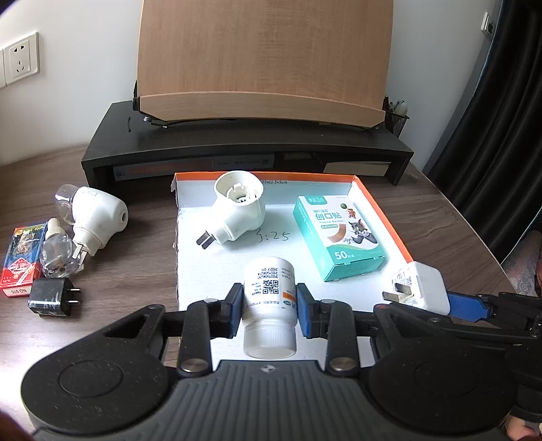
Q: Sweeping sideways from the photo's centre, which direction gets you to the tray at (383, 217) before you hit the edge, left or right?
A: right
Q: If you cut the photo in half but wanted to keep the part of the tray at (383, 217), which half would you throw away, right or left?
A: left
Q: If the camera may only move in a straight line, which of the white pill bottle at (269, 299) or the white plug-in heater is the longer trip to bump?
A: the white plug-in heater
